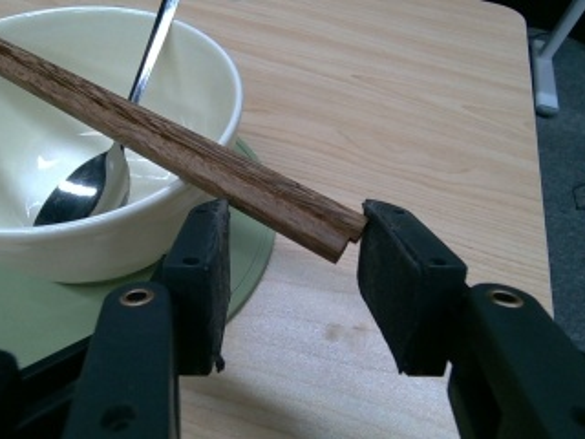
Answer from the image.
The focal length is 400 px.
Operator: Estimate how far from the lens point (233, 297) is. [m]
Robot: 0.164 m
Operator: What's the z-distance of point (538, 28) from the camera (m)?
Robot: 1.789 m
Operator: For my depth test, please say which of point (499, 209) and point (434, 330) is the farther object.
Robot: point (499, 209)
